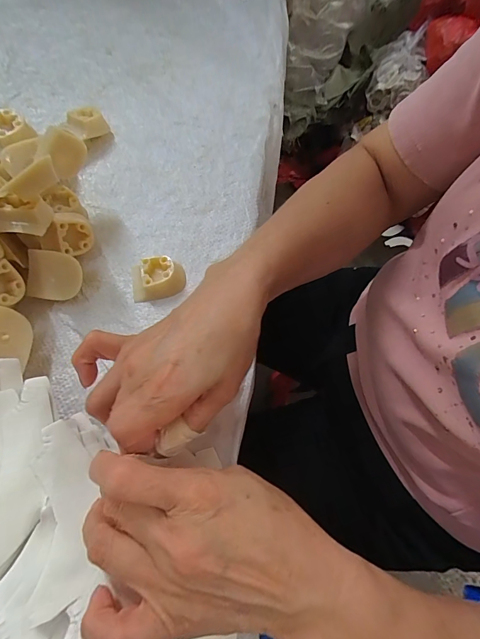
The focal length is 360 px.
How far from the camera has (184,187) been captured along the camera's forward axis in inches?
14.82

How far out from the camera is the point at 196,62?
0.47m

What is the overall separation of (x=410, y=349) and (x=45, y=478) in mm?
267

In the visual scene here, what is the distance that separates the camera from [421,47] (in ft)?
3.59

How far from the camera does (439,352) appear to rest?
9.55 inches

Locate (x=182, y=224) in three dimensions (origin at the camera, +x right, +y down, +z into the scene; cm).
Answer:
(-5.7, -9.3, 35.3)

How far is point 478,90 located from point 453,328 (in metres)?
0.15

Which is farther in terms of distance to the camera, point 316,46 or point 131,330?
point 316,46

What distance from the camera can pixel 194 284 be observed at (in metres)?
0.32

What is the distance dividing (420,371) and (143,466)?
20.5 centimetres

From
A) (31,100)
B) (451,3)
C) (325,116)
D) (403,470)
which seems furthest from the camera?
(325,116)

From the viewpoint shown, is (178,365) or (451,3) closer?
(178,365)

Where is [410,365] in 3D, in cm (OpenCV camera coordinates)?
(12.9, 3.5, 27.2)

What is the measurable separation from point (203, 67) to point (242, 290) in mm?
401

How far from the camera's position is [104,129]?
0.39 meters

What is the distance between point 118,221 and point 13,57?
31.1cm

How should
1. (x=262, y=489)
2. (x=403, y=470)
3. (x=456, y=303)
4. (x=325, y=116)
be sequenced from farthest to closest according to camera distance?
1. (x=325, y=116)
2. (x=403, y=470)
3. (x=456, y=303)
4. (x=262, y=489)

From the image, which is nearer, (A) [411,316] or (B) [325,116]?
(A) [411,316]

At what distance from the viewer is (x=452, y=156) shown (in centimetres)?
24.8

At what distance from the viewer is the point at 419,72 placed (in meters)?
1.08

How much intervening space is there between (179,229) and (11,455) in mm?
230

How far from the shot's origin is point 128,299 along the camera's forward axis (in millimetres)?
315

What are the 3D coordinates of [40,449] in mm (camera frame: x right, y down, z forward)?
(-125, 82, 225)
